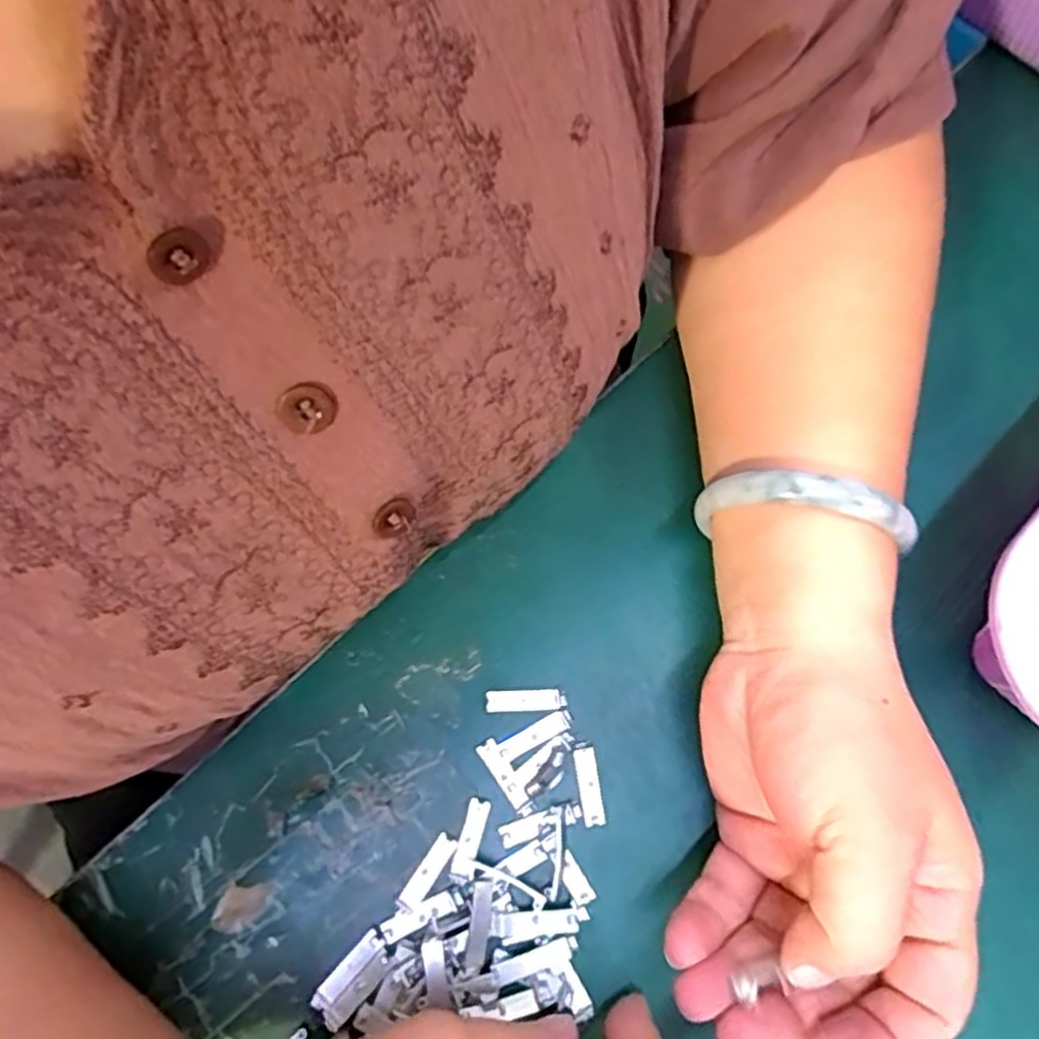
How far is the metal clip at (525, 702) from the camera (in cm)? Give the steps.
Edge pixels: (485, 702), (566, 699)
Real size ≈ 2.9 cm
Size in the image = sqrt((566 - 485)^2 + (702 - 699)^2) = 81 px
Focal length ≈ 750 px
Depth = focal length * real size / size in the image = 750 * 2.9 / 81 = 26.9 cm
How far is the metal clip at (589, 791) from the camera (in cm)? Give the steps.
Edge pixels: (582, 744), (595, 826)
Real size ≈ 2.9 cm
Size in the image = sqrt((595 - 582)^2 + (826 - 744)^2) = 83 px
Depth = focal length * real size / size in the image = 750 * 2.9 / 83 = 26.2 cm
